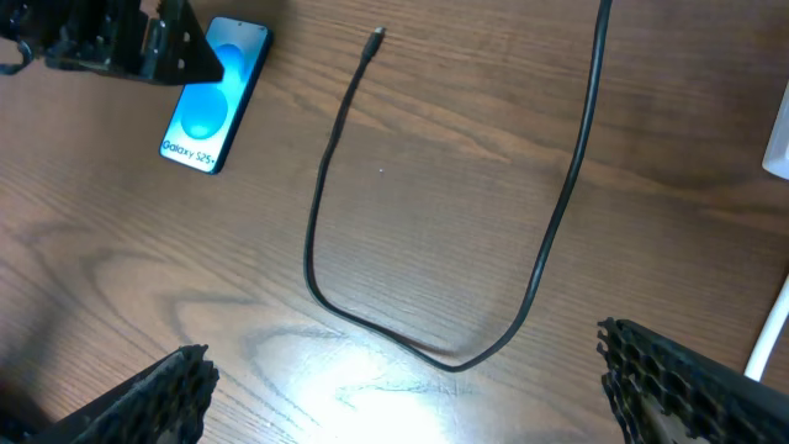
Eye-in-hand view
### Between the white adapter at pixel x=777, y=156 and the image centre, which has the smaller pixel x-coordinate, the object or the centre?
The centre

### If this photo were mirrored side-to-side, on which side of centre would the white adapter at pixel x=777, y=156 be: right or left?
Left

